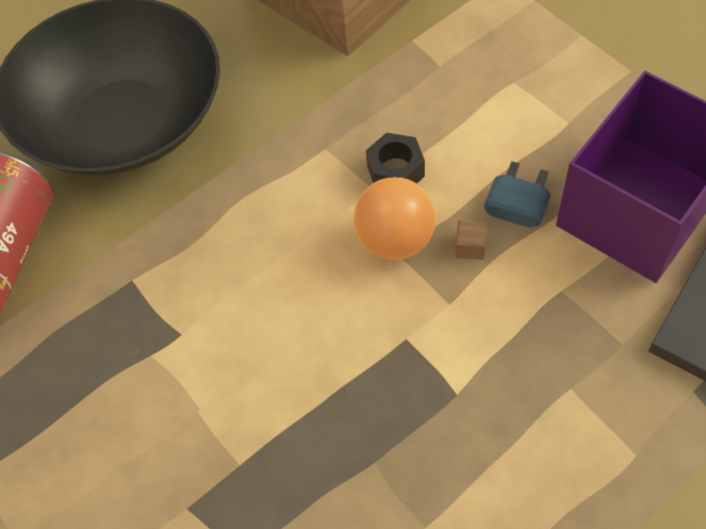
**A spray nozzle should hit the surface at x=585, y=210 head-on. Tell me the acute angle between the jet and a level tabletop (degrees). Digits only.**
0

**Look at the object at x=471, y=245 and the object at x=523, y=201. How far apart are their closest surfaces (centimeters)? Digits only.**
1.6

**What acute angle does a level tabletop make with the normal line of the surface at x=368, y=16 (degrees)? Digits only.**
0

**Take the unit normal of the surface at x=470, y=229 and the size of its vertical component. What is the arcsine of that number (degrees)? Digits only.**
90

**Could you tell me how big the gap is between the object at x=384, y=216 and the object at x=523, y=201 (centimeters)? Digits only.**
4.1

